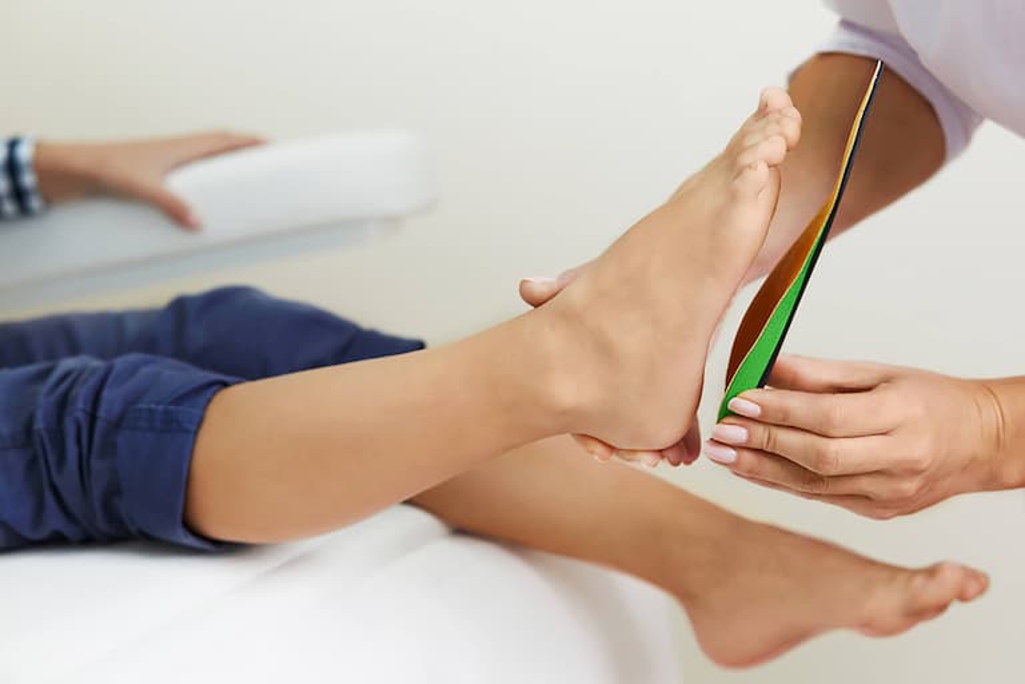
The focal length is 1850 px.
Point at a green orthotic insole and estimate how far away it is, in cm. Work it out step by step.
Pixel: (789, 281)
Edges: (722, 417), (882, 67)
Size in the image = sqrt((882 - 722)^2 + (417 - 67)^2) = 385 px
Actual size: about 23.5 cm
Depth = focal length * actual size / size in the image = 1850 * 23.5 / 385 = 112.9 cm
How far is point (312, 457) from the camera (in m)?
1.194
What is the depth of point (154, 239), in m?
1.420
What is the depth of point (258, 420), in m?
1.205
